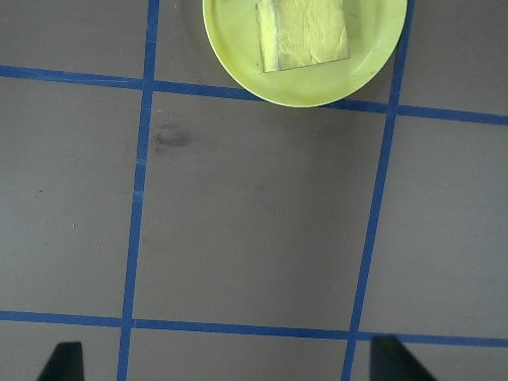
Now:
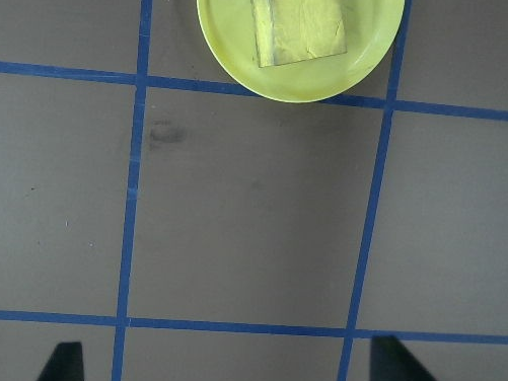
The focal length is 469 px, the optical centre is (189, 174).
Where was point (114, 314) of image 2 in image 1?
[119, 315]
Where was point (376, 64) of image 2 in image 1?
[379, 69]
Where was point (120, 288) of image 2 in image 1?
[125, 289]
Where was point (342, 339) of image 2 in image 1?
[345, 342]
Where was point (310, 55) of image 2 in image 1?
[314, 60]
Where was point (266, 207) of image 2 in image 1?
[270, 210]
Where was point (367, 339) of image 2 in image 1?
[368, 341]
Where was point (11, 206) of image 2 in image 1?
[19, 208]
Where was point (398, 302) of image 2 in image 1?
[401, 305]
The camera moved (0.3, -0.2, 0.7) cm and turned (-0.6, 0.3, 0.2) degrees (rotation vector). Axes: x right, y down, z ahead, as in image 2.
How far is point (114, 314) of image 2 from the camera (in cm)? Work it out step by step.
Same point in image 1: (119, 315)
Lens distortion: small
With the camera's turn undone = (119, 315) rotated by (0.6, -0.3, -0.2) degrees = (117, 310)
Parallax in y = 310 - 314 = -4 px, too small to triangulate
Depth ≈ 46.6 cm
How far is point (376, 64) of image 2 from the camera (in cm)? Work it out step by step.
Same point in image 1: (379, 69)
Lens distortion: small
With the camera's turn undone = (379, 69) rotated by (0.6, -0.3, -0.2) degrees = (376, 63)
Parallax in y = 63 - 64 = -1 px, too small to triangulate
Depth ≈ 41.9 cm
